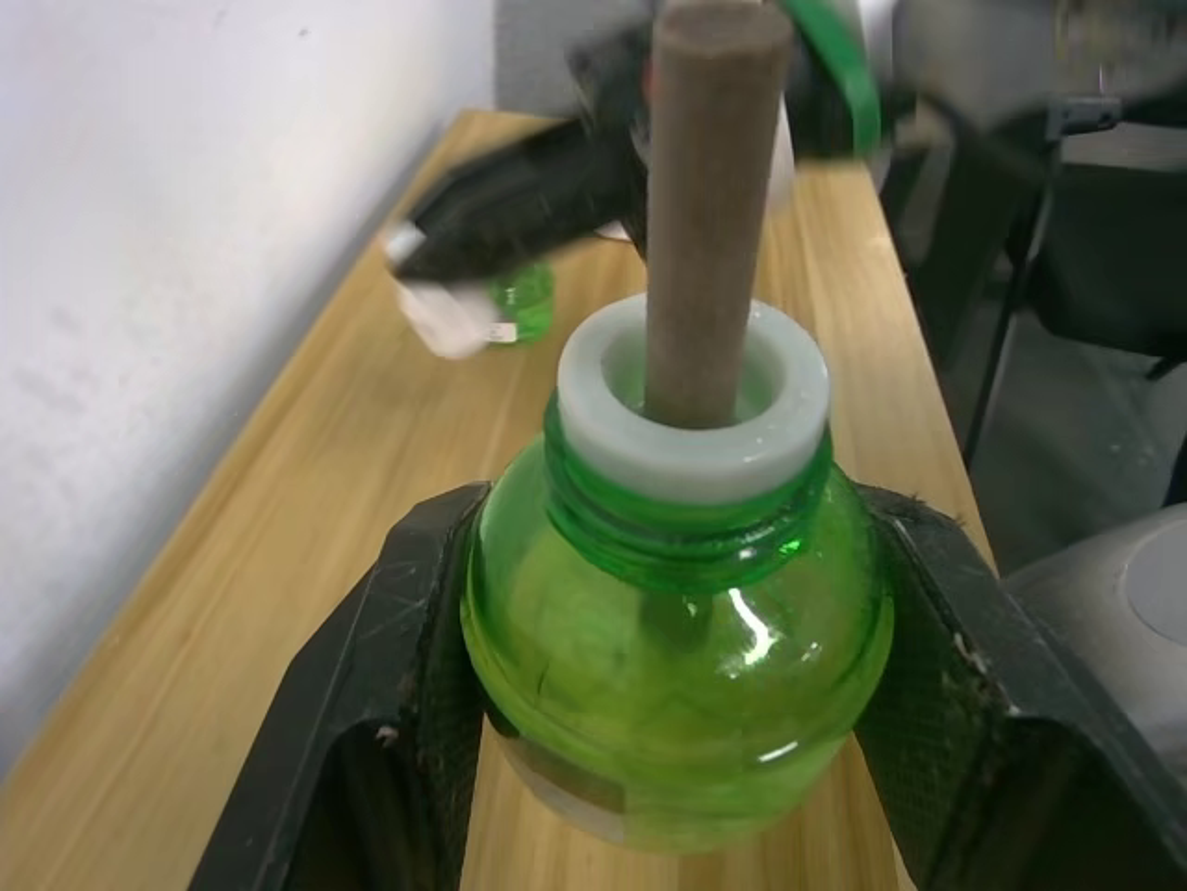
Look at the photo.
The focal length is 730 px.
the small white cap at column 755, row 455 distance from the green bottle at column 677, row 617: 16 millimetres
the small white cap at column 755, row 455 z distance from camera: 57 millimetres
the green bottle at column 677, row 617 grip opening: 41 millimetres
